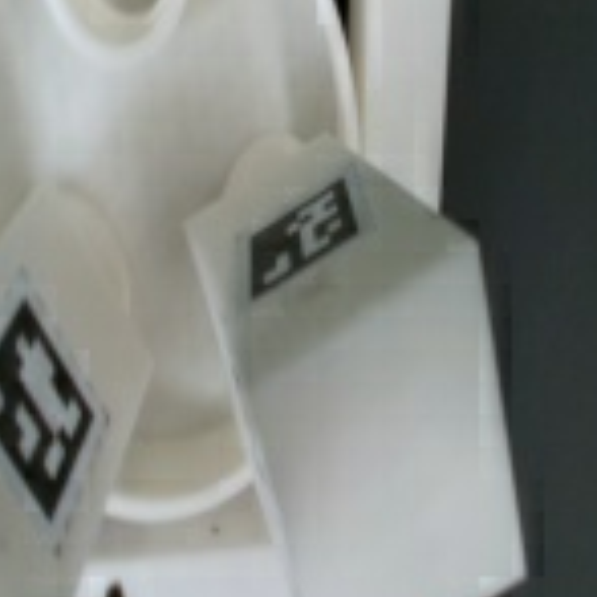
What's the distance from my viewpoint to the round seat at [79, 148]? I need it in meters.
0.174

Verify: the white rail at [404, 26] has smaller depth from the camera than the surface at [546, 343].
yep

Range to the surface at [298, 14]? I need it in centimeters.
16.9

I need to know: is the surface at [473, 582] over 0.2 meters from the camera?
nope

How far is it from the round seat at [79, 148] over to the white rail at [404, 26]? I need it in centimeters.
8.6

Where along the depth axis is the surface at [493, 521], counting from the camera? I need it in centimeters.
9.9

